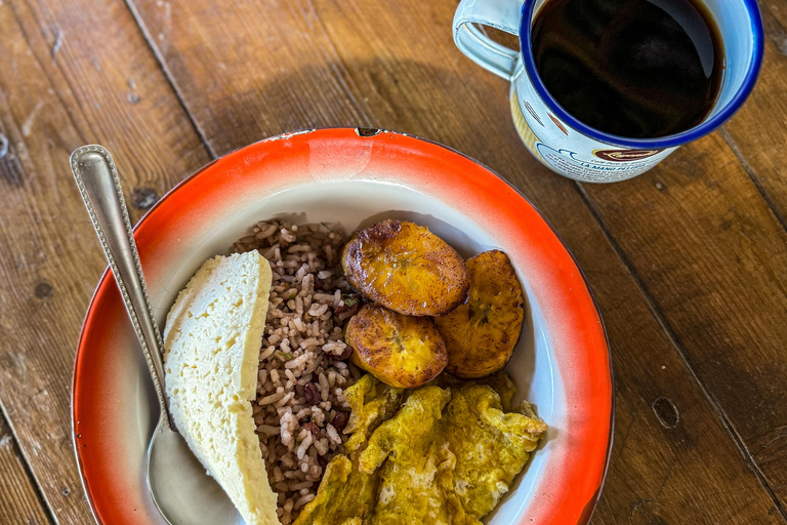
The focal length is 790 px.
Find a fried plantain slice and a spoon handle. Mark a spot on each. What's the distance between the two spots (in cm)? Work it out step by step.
Fried plantain slice: at (406, 269), depth ≈ 33.1 cm
Spoon handle: at (121, 251), depth ≈ 32.0 cm
Difference in the image plane ≈ 11.6 cm
Depth difference = 33.1 - 32.0 = 1.1 cm
Distance = sqrt(difference in the image plane^2 + depth difference^2) = sqrt(11.6^2 + 1.1^2) = 11.7 cm
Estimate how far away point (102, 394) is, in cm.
33.2
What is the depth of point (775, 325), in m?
0.379
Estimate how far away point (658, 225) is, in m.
0.388
